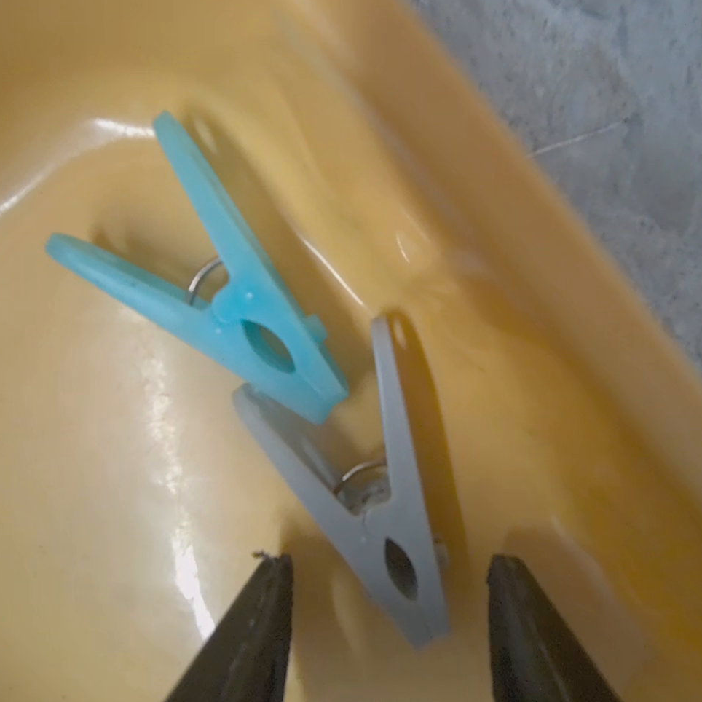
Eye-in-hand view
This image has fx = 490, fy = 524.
The answer for where the grey clothespin at pixel <395, 516> is vertically in the image relative to the teal clothespin at pixel <240, 304> is down.
The teal clothespin at pixel <240, 304>, compared to the grey clothespin at pixel <395, 516>, appears on the left side in the image.
